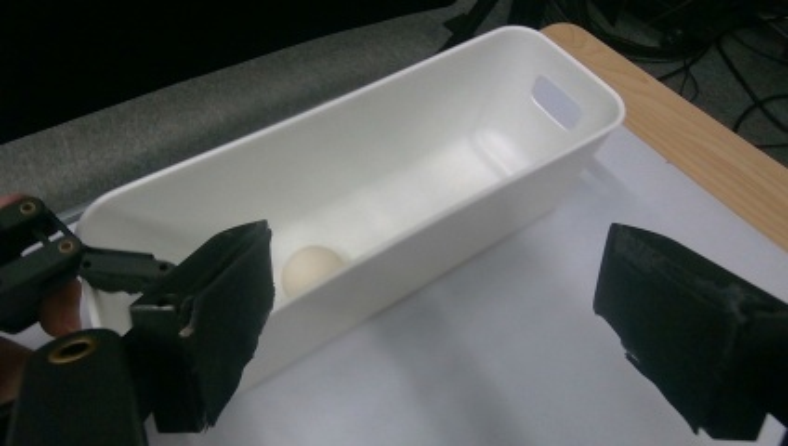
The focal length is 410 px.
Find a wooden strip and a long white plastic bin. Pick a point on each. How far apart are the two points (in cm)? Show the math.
Wooden strip: pixel (731, 170), depth ~ 33.9 cm
Long white plastic bin: pixel (409, 171), depth ~ 31.1 cm
Gap across the image ~ 27.3 cm
Depth gap = 33.9 - 31.1 = 2.8 cm
Distance = sqrt(gap across the image**2 + depth gap**2) = sqrt(27.3**2 + 2.8**2) = 27.4 cm
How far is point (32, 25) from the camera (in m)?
0.869
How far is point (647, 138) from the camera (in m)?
0.359
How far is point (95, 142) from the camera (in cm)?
126.3
